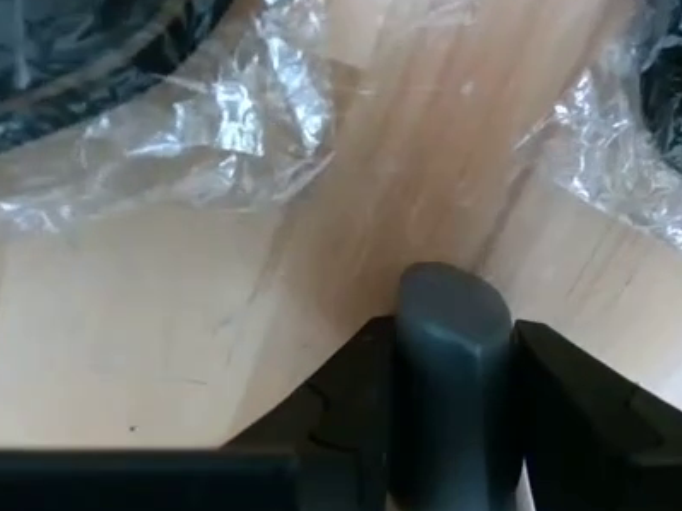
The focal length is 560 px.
est. distance the small grey tube located at (450,381) to the point at (593,433):
2.3 centimetres
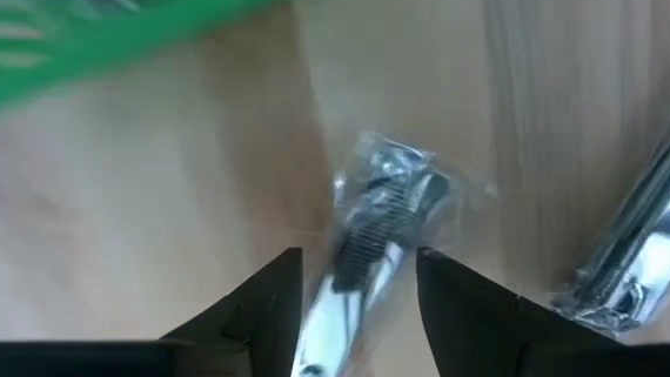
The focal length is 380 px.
est. distance the point at (195,192) to the point at (176,126):
2.0 centimetres
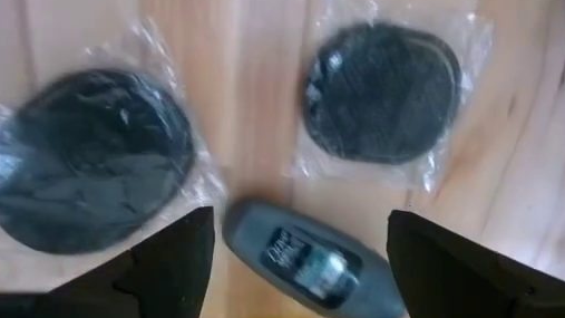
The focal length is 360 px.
est. distance the point at (363,128) to the small dark bottle located at (313,266):
7.9 centimetres
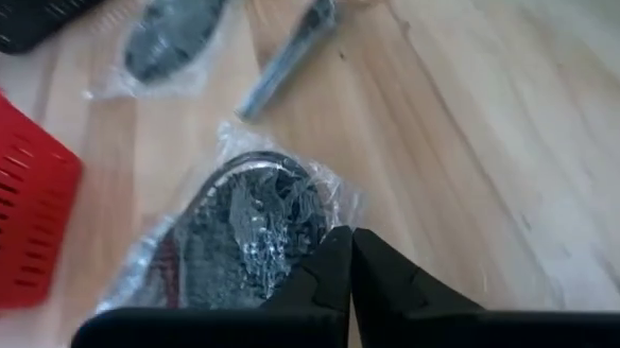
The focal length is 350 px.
est. distance the point at (610,93) to the point at (527,279):
7.2 centimetres
